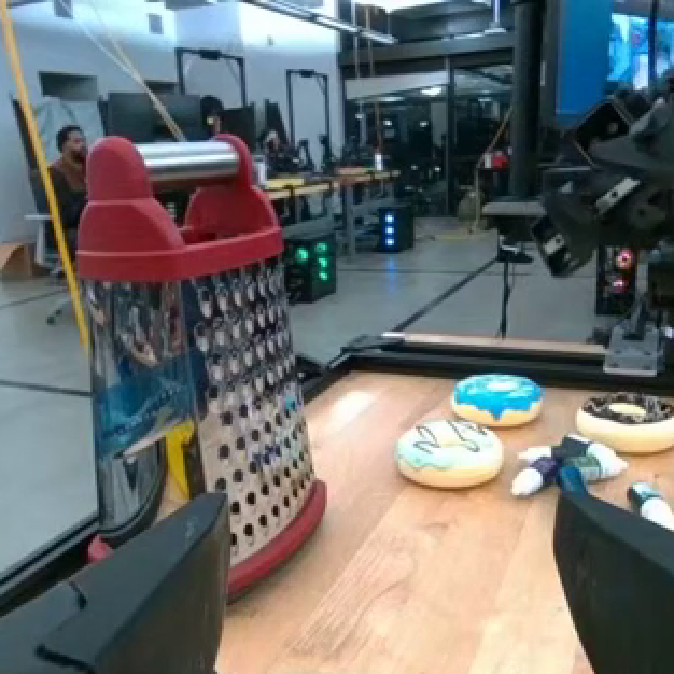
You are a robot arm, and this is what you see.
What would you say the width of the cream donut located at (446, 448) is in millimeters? 80 mm
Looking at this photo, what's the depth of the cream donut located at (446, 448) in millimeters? 537 mm
